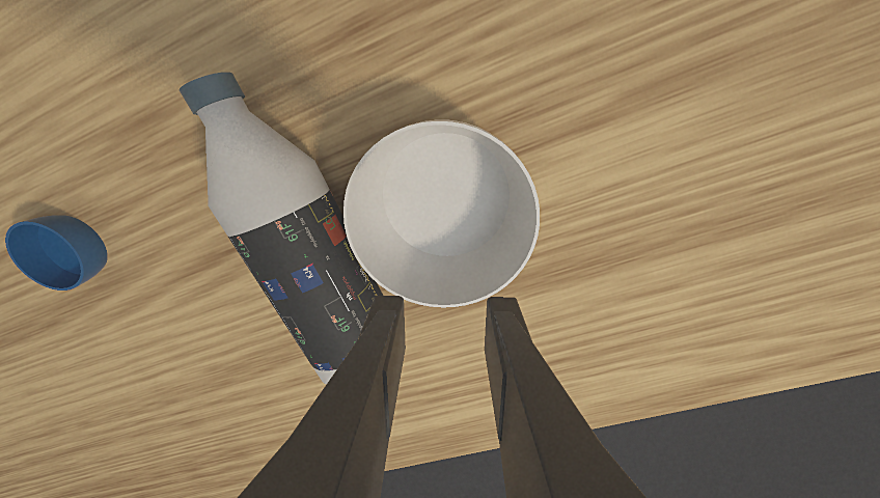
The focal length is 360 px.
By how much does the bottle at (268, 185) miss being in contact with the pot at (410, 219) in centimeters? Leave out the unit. 0.9
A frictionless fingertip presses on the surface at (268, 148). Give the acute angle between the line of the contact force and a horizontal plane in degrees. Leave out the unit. 27
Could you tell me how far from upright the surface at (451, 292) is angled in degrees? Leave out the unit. 4
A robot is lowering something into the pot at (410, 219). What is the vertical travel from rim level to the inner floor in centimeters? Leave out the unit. 5.3
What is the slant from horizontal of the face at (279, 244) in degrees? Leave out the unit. 16
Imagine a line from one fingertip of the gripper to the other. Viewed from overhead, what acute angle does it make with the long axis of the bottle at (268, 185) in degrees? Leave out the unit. 69
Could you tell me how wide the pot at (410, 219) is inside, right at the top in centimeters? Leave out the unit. 11.0
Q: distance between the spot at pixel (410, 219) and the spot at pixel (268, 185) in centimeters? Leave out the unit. 10.0
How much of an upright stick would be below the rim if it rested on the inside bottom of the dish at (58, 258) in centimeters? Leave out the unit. 1.9
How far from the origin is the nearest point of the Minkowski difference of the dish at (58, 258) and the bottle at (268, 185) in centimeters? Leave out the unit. 14.1
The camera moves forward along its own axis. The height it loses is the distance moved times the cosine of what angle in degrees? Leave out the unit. 25
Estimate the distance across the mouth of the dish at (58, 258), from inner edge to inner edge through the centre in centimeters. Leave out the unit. 5.5
